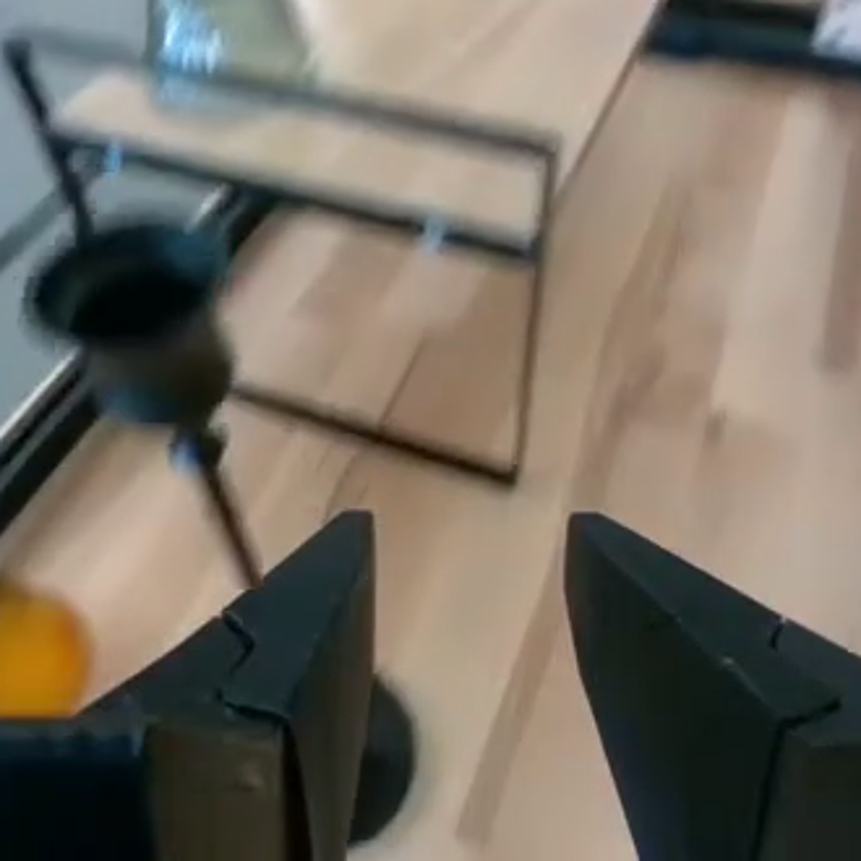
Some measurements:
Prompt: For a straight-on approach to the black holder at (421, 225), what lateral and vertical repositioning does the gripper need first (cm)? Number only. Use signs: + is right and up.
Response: -0.3, 1.3

